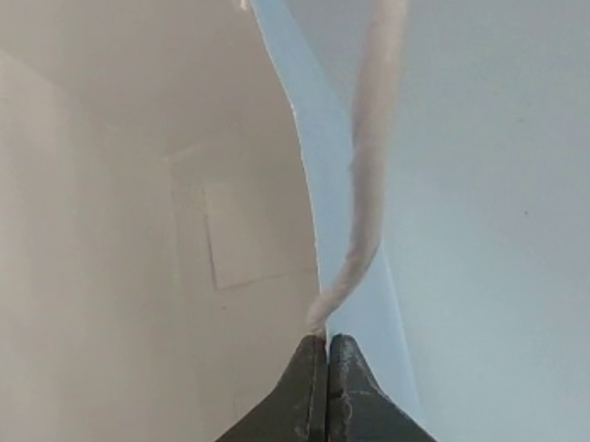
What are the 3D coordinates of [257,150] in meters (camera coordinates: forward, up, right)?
(0.420, 0.043, -0.023)

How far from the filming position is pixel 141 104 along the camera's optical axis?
40.6 cm

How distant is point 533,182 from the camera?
41.1 centimetres

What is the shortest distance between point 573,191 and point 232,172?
0.213 m

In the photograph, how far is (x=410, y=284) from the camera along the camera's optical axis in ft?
1.335

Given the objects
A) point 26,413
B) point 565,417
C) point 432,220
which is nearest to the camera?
point 26,413

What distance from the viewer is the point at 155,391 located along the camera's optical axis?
38.0 cm

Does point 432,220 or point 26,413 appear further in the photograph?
point 432,220

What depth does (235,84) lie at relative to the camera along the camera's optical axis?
410mm

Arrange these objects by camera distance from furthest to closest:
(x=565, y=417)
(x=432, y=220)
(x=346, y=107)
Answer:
(x=346, y=107), (x=432, y=220), (x=565, y=417)

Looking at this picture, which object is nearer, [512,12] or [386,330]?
[386,330]

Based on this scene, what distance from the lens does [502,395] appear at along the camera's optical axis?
38.0 centimetres

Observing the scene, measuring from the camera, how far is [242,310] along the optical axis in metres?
0.398

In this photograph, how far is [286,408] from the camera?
9.9 centimetres

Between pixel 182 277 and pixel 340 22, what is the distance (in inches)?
8.03

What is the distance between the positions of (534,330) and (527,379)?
0.030 meters

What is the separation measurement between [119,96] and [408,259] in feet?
0.648

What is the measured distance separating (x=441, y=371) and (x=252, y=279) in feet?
0.414

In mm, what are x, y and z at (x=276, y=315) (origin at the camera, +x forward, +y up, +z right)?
(394, -56, -11)

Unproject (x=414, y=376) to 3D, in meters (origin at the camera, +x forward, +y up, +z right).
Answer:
(0.391, -0.094, 0.072)

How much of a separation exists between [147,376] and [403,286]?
0.162 m

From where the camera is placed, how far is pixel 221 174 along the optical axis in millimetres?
421
